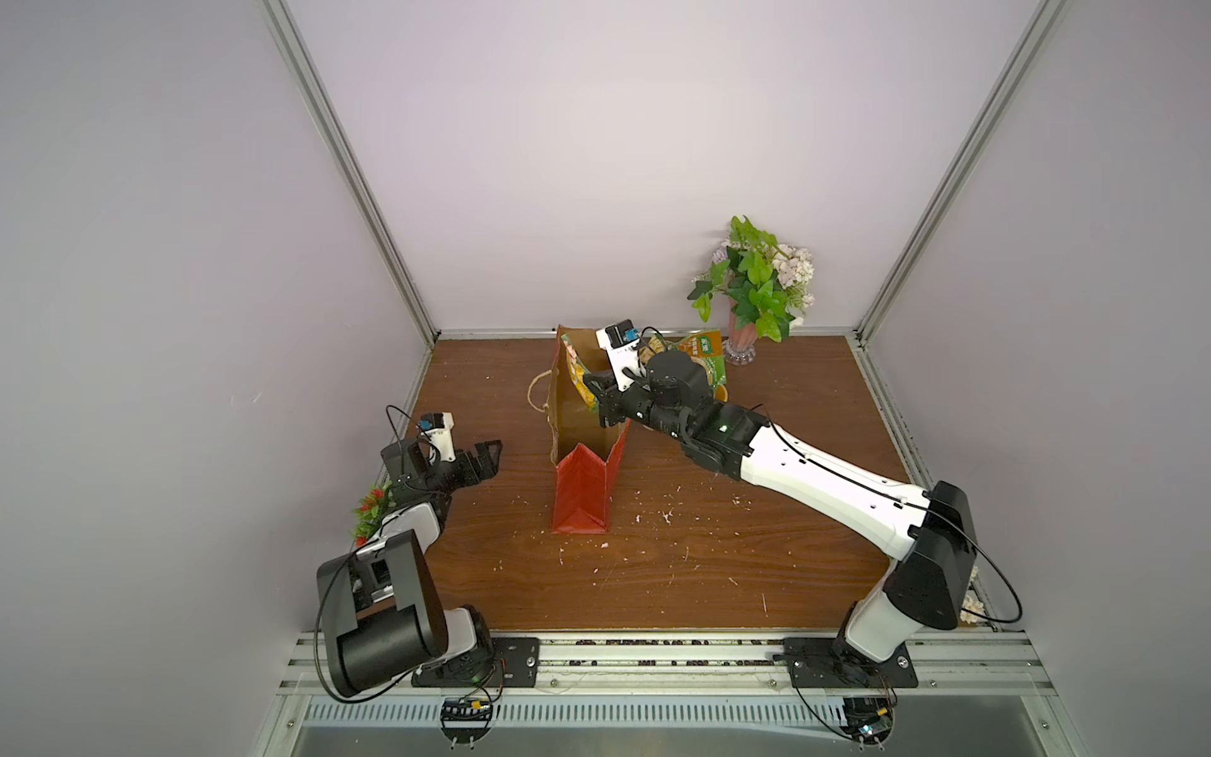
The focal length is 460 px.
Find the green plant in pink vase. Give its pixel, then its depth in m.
(764, 279), 0.903 m
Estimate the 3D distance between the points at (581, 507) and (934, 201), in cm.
95.7
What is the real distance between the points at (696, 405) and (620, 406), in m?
0.133
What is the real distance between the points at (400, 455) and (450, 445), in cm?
12.8
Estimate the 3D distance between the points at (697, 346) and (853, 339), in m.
0.505
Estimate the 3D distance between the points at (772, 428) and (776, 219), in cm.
62.2
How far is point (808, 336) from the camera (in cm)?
124.7
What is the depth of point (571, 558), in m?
0.862
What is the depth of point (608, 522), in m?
0.886
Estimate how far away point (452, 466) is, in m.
0.806
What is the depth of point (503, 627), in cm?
80.3
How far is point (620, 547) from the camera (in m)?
0.877
